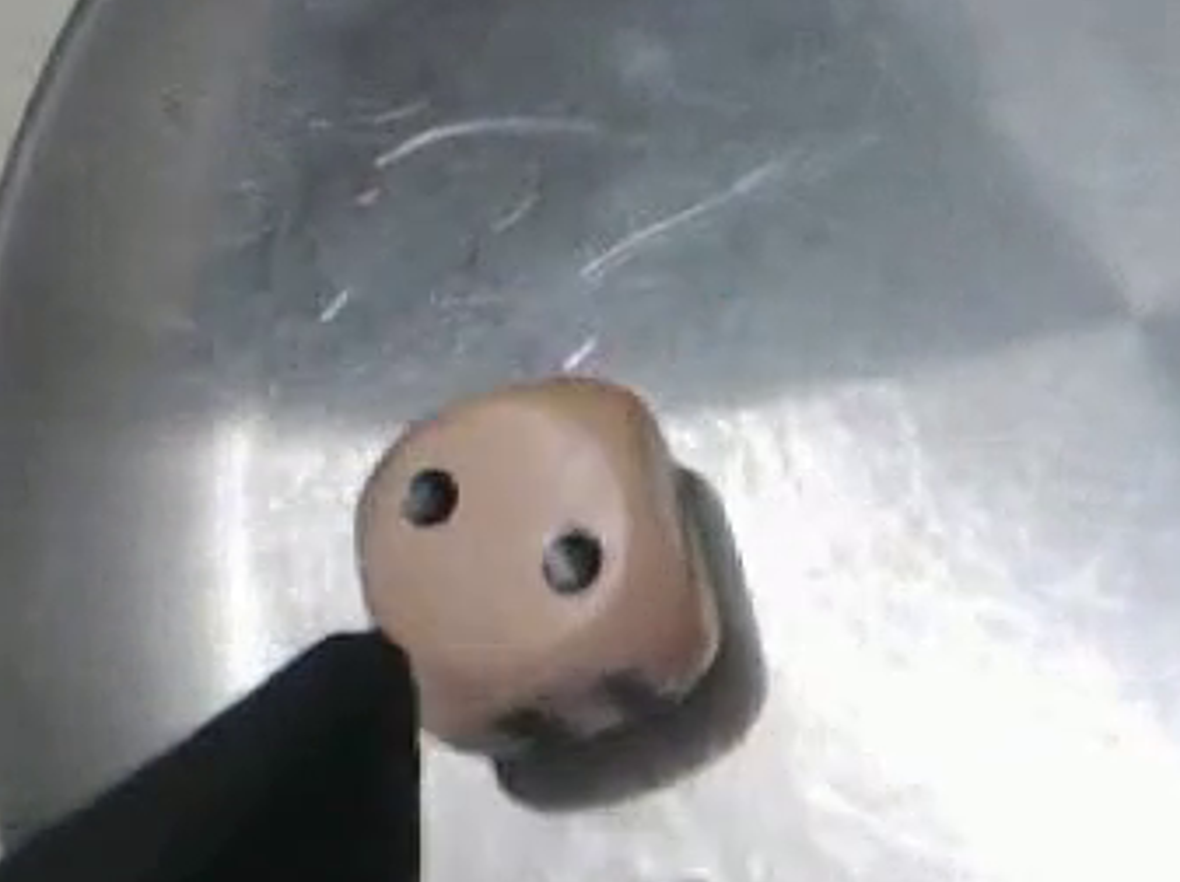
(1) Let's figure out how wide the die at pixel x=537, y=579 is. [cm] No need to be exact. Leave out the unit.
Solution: 3
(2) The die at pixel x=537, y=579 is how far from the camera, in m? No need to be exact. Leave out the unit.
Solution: 0.15
